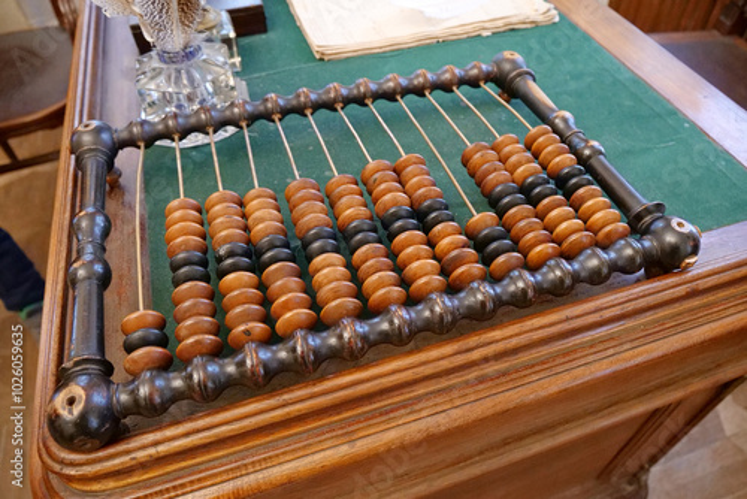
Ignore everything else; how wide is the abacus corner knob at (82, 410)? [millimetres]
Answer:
46 millimetres
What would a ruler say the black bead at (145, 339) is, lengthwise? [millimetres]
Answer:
28 millimetres
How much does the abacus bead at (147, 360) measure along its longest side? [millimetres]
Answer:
29 millimetres
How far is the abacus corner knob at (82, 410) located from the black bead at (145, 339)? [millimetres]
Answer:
67 millimetres
